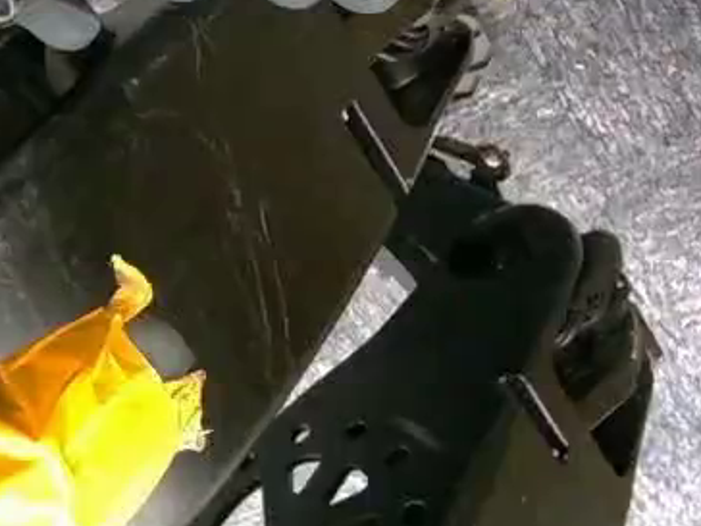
Query: does pixel x=472, y=270 sit further than 190 millimeters away from the lens
Write 1 for yes and 0 for no.
Result: 1
Query: does pixel x=580, y=18 sit further than 420 millimeters away from the lens
Write 1 for yes and 0 for no.
Result: 1
Query: does pixel x=363, y=255 sit further than 200 millimeters away from the lens
Write 1 for yes and 0 for no.
Result: 1
Query: does pixel x=216, y=128 sit further than 300 millimeters away from the lens
Write 1 for yes and 0 for no.
Result: 0
Query: does pixel x=499, y=112 sit further than 400 millimeters away from the lens
Write 1 for yes and 0 for no.
Result: 1
